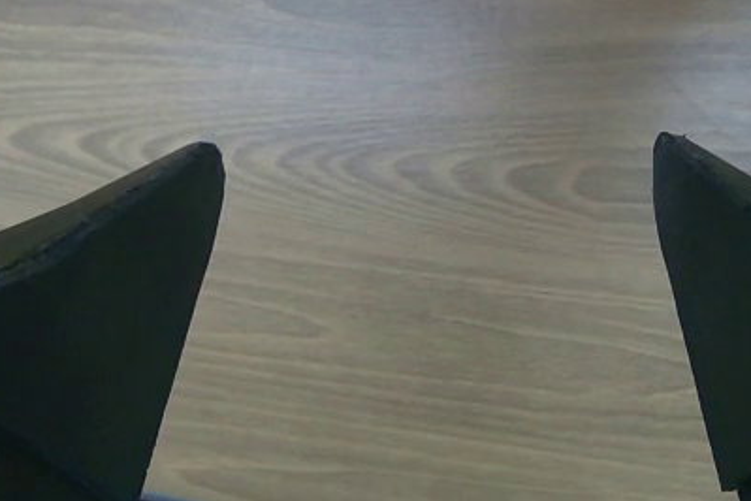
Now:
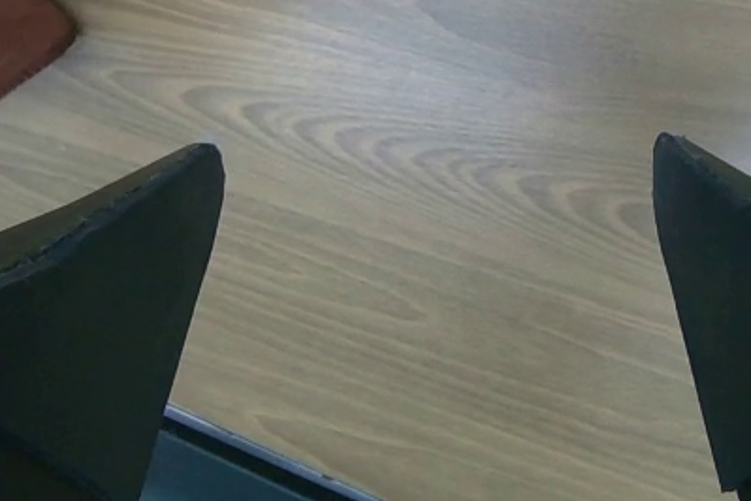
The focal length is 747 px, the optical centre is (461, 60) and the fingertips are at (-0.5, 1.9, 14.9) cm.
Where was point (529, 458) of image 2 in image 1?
[469, 457]
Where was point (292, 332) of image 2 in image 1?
[192, 374]
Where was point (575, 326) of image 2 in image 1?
[486, 310]
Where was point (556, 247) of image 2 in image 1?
[450, 229]
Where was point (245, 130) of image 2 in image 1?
[88, 165]
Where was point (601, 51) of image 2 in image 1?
[454, 5]
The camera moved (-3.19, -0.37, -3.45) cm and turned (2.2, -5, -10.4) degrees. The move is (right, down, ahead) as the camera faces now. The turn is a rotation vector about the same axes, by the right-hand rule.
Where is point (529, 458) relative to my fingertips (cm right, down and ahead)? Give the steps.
Same point in image 1: (469, 457)
Lens distortion: small
With the camera's turn undone = (469, 457) rotated by (-2.2, 5, 10.4) degrees = (459, 495)
Disparity in x = 459 − 529 = -70 px
Pixels from centre = 459 − 461 = -2 px
Depth = (focal length × move right − pixels from centre × move ahead) ÷ disparity = (747 × (-3.19) − (-2) × (-3.45)) ÷ (-70) = (-2382.93 − 6.9) ÷ (-70) = -2389.83 ÷ (-70) = 34.1 cm
Right of the camera ≈ 3.2 cm
Down from the camera ≈ 18.4 cm
From the fingertips = (right, down, depth) − fingertips = (3.2, 18.4, 34.1) − (-0.5, 1.9, 14.9) = (3.7, 16.5, 19.2) cm
Is that point where the fingertips would close? no
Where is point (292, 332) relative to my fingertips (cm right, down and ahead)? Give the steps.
Same point in image 1: (192, 374)
Lens distortion: small
With the camera's turn undone = (192, 374) rotated by (-2.2, 5, 10.4) degrees = (206, 351)
Disparity in x = 206 − 292 = -86 px
Pixels from centre = 206 − 461 = -255 px
Depth = (focal length × move right − pixels from centre × move ahead) ÷ disparity = (747 × (-3.19) − (-255) × (-3.45)) ÷ (-86) = (-2382.93 − 879.75) ÷ (-86) = -3262.68 ÷ (-86) = 37.9 cm
Right of the camera = (x − centre x) × depth ÷ focal length = (292 − 461) × 37.9 ÷ 747 = -8.6 cm
Down from the camera = (y − centre y) × depth ÷ focal length = (332 − 60) × 37.9 ÷ 747 = 13.8 cm
From the fingertips = (right, down, depth) − fingertips = (-8.6, 13.8, 37.9) − (-0.5, 1.9, 14.9) = (-8.1, 11.9, 23.0) cm
Is that point where the fingertips would close? no
